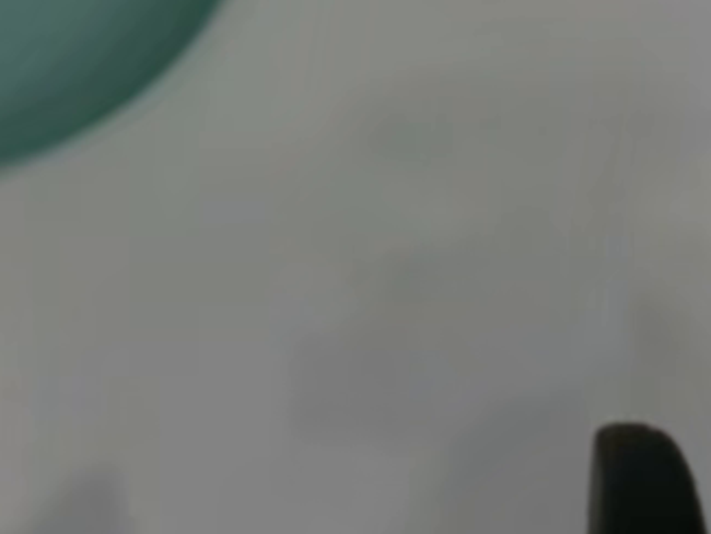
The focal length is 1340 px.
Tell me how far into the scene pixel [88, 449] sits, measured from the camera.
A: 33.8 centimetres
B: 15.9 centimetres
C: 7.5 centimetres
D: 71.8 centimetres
A
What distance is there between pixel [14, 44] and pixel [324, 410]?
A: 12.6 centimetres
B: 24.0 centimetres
A
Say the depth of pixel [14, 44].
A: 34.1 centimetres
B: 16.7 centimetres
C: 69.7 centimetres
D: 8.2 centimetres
A
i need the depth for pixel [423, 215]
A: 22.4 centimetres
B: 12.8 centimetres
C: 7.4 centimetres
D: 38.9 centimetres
D
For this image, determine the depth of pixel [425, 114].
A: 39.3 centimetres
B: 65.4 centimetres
A
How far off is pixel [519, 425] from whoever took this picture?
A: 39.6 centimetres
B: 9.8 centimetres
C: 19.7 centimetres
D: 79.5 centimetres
A
